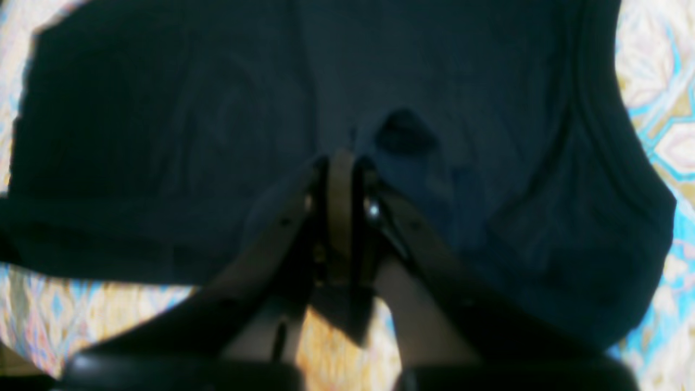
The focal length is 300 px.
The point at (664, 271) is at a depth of 0.166 meters.
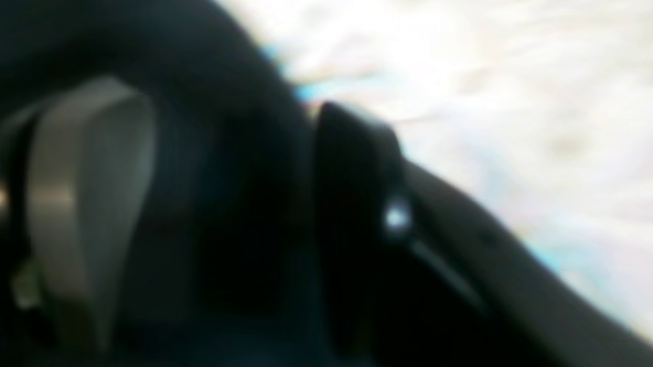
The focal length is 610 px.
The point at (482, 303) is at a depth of 0.074 meters.
